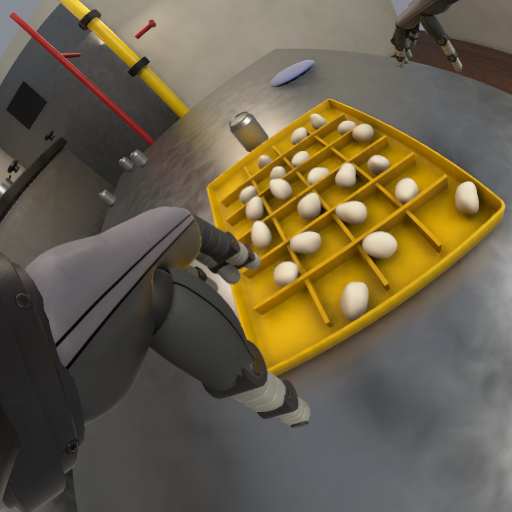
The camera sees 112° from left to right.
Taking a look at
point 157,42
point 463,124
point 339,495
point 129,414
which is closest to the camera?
point 339,495

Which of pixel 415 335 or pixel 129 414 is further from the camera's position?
pixel 129 414

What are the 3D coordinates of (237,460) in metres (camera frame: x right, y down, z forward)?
(-0.025, 0.272, 0.273)

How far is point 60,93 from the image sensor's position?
5.122 feet

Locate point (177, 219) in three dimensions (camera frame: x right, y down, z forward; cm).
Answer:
(-3.3, -1.5, 10.5)

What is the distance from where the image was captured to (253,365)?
94 millimetres

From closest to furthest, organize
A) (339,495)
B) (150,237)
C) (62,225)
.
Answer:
(150,237) < (339,495) < (62,225)

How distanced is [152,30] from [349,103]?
7.271 feet

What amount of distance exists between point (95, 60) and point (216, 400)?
2582 millimetres

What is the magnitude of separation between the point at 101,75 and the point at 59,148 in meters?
0.906

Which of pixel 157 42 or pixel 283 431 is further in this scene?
pixel 157 42

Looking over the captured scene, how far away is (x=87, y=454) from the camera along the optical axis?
0.429m

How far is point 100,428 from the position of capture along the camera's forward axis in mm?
450

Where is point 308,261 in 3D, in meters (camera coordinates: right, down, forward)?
(0.076, 0.008, 0.375)

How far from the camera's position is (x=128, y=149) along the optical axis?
2179 mm

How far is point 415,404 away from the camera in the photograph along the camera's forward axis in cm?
20.5

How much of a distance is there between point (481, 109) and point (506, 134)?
88mm

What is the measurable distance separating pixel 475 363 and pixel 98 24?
2392mm

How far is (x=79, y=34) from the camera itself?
1.268 meters

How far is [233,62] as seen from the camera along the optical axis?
1.976 meters

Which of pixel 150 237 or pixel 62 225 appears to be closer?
pixel 150 237

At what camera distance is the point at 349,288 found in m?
0.282

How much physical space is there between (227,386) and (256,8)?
2.772 meters
